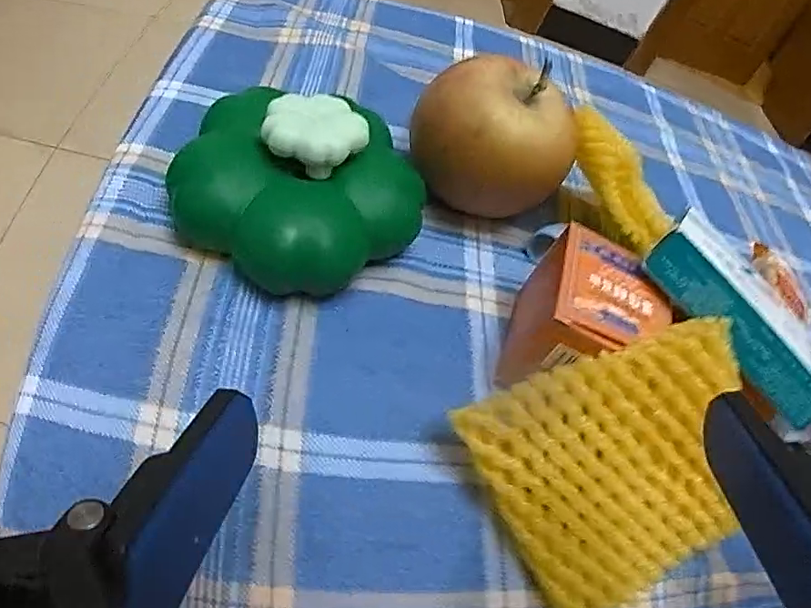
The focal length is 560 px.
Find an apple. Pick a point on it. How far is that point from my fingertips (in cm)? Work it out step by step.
Where the fingertips would meet: pixel (484, 383), depth ≈ 13.1 cm
Apple: pixel (494, 134), depth ≈ 20.1 cm
Ahead = object depth − fingertip depth = 20.1 − 13.1 = 7.0 cm
Right of the fingertips ≈ 0.4 cm
Down from the fingertips ≈ -7.2 cm
Straight-line distance = √(ahead² + right² + down²) = √(7.0² + 0.4² + (-7.2)²) = 10.0 cm
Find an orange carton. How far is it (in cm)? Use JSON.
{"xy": [585, 298], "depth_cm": 16.7}
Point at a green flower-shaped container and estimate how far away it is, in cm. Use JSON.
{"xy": [292, 232], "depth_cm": 16.5}
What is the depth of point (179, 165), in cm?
16.5
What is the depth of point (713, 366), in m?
0.15
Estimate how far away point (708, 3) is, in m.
1.94
